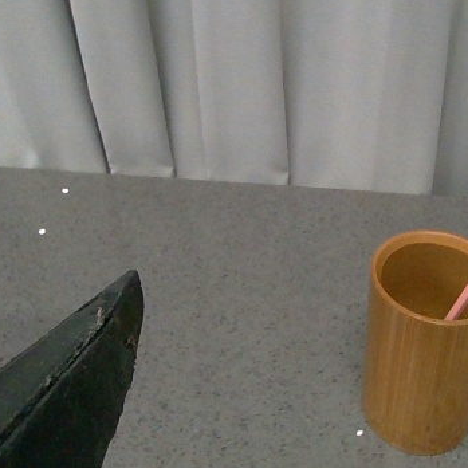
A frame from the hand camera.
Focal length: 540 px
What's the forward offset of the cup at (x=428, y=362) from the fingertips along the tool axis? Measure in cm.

Approximately 13.5 cm

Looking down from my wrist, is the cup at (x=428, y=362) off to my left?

No

